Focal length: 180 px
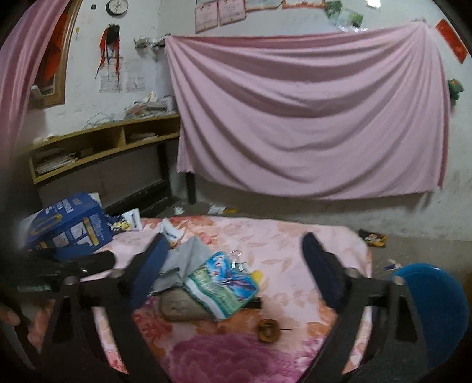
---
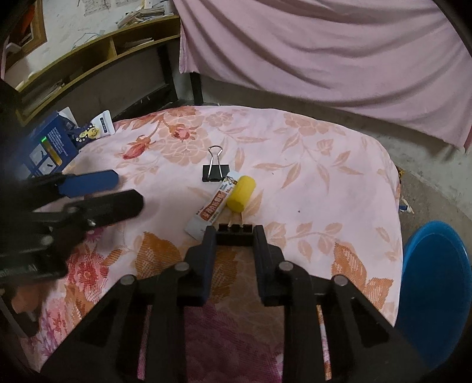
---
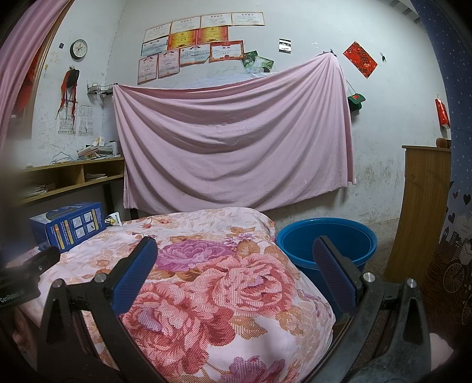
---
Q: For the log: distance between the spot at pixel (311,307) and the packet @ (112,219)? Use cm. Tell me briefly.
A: Around 51.1 centimetres, point to point.
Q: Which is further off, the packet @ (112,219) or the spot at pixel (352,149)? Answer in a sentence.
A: The spot at pixel (352,149) is further.
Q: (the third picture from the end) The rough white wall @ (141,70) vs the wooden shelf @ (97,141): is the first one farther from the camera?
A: Yes.
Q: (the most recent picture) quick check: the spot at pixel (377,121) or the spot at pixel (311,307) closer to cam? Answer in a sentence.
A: That's the spot at pixel (311,307).
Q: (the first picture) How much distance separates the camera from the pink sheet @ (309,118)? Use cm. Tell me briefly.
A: Roughly 85.7 centimetres from the viewpoint.
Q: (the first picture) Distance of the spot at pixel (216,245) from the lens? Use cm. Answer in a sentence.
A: I'd estimate 28.4 centimetres.
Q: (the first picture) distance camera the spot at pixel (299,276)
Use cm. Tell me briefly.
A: Maybe 20.9 centimetres.
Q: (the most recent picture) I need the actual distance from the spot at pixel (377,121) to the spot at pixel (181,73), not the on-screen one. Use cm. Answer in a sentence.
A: My estimate is 172.4 centimetres.
